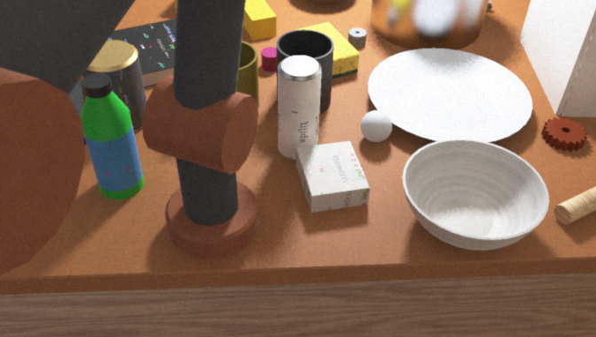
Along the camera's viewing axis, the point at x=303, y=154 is 77.8 cm out.
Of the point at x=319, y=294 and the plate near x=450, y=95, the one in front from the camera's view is the plate near x=450, y=95.
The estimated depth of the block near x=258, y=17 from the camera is 101.6 cm.
